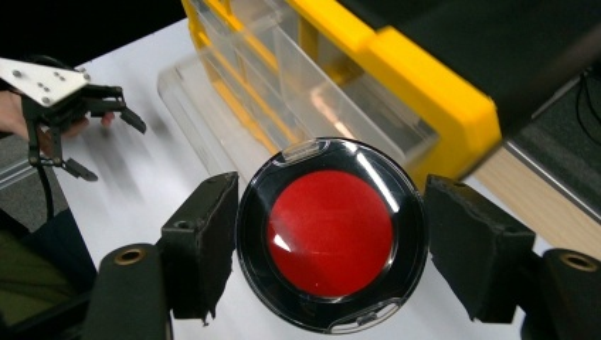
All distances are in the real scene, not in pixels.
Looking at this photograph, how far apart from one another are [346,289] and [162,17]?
841 mm

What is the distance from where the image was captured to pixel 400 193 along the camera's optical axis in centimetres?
8.5

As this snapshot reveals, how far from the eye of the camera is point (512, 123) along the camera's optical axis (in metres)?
0.15

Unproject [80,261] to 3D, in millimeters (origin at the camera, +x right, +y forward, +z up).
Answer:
(-349, 485, -145)

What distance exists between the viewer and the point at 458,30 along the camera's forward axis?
151 mm

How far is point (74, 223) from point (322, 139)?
580mm

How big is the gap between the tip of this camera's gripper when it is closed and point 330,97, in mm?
83

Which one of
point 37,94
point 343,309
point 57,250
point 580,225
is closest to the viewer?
point 343,309

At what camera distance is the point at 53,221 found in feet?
1.71

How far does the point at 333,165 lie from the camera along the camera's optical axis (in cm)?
8.6

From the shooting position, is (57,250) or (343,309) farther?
(57,250)

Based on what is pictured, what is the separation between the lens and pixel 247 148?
48.7 cm

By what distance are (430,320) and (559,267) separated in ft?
1.20

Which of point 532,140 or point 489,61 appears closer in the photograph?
point 489,61

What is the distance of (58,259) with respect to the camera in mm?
488

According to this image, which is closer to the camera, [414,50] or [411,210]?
[411,210]

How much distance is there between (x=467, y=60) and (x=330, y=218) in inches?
4.38

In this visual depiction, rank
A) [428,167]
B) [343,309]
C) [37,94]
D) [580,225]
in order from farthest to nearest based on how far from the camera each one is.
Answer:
[580,225]
[37,94]
[428,167]
[343,309]

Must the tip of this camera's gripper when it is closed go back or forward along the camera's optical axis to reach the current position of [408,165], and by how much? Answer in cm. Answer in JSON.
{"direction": "forward", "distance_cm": 4.5}

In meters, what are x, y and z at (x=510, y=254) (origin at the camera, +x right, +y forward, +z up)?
(0.045, 0.065, -0.018)

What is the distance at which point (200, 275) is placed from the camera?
0.215ft

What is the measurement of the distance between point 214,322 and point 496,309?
1.237 ft

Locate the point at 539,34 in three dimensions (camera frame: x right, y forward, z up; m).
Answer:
(0.116, 0.149, 0.066)

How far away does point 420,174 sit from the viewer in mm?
176

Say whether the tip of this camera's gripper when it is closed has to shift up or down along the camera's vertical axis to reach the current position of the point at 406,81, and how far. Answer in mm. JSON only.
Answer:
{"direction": "up", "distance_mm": 48}

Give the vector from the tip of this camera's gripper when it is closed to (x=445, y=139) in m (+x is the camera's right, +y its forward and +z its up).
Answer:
(0.059, 0.031, 0.021)

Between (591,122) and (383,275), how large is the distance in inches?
56.18
